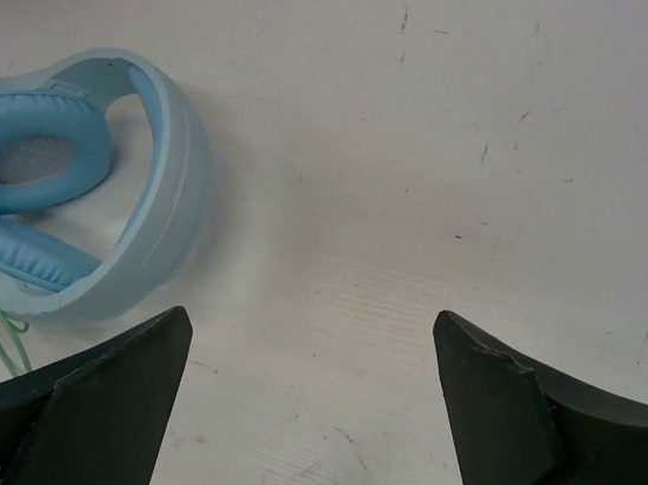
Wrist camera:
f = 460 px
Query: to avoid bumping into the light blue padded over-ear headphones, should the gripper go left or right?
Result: Right.
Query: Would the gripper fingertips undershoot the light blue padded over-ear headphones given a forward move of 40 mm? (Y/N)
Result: Y.
